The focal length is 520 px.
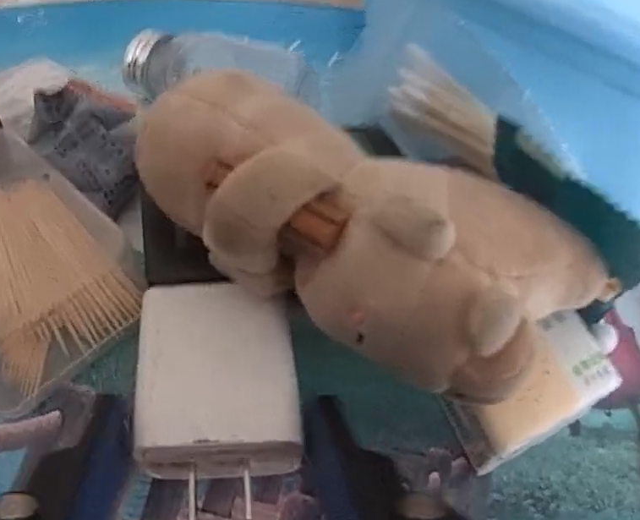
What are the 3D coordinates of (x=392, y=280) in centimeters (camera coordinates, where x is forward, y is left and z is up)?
(9.6, -1.4, -0.4)

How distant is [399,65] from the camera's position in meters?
0.168

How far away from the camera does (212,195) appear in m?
0.103

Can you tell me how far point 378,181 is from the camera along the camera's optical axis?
4.07 inches

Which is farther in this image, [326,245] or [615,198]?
[615,198]

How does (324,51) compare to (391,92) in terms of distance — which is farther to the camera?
(324,51)

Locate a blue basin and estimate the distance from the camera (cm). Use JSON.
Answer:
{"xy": [561, 41], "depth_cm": 12.3}

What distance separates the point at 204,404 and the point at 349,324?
1.42 inches

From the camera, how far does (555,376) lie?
0.412 ft

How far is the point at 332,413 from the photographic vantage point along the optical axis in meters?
0.109

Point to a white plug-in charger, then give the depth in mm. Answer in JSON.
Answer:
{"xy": [215, 379], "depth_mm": 112}

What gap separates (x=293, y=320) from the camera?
0.505 feet

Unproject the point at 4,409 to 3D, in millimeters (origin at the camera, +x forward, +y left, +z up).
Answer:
(120, 86, -42)

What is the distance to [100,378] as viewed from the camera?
13.6cm

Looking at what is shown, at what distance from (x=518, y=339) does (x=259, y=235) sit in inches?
2.16

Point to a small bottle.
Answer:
(215, 58)

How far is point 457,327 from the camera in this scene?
0.093 meters

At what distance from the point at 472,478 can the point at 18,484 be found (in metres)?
0.123

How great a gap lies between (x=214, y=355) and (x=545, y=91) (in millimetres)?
122

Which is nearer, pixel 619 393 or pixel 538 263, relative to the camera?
pixel 538 263

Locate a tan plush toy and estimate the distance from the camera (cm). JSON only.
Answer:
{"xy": [358, 252], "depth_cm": 9.8}
